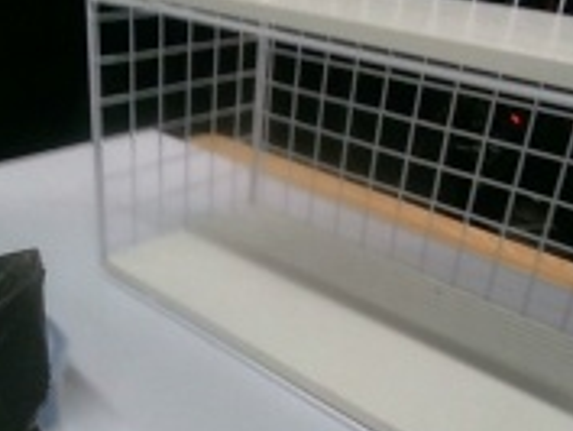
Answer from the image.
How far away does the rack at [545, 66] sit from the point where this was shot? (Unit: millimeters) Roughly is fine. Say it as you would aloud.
Two hundred fifty-seven millimetres
